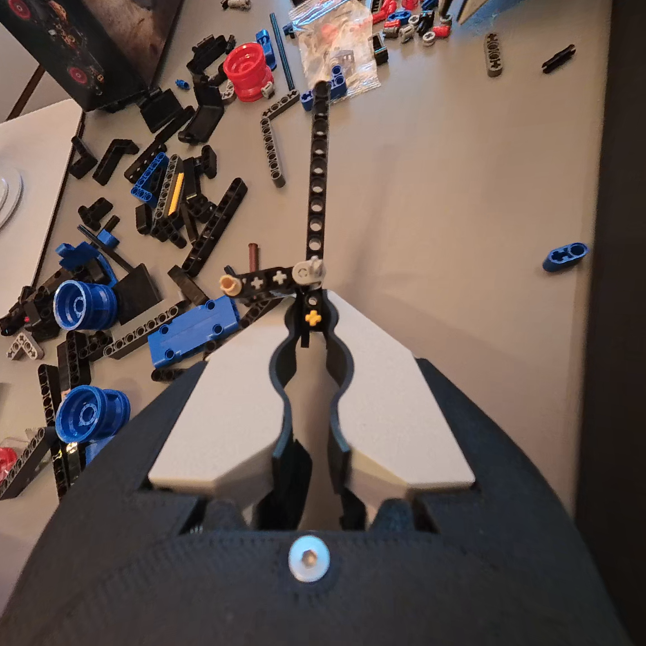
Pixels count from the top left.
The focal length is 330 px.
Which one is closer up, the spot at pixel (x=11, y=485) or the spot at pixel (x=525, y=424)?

the spot at pixel (x=525, y=424)

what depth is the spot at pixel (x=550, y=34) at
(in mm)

roughly 196 millimetres

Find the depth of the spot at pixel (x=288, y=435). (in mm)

roughly 74 millimetres

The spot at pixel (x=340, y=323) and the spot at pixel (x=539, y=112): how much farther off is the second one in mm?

roughly 71 millimetres

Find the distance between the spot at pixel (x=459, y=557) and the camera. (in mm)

roughly 49 millimetres

